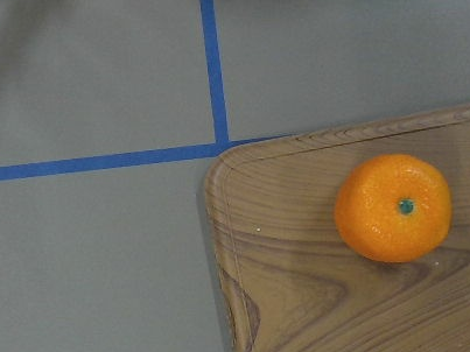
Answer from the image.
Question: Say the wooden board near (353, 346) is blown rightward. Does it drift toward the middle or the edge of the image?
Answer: The edge.

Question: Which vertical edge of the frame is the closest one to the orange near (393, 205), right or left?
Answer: Right.

